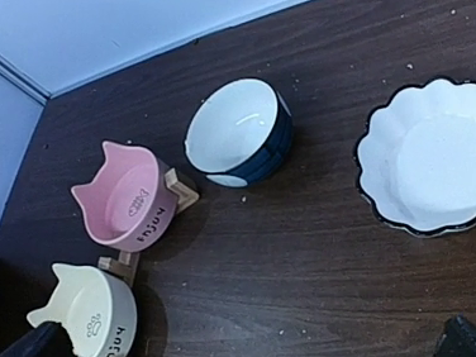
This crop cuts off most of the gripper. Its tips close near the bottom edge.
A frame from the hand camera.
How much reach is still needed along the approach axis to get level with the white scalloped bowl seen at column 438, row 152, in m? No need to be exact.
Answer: 0.25 meters
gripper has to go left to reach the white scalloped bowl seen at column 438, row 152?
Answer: no
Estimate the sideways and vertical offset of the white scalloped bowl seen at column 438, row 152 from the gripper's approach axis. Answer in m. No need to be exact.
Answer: 0.16 meters right, 0.08 meters down
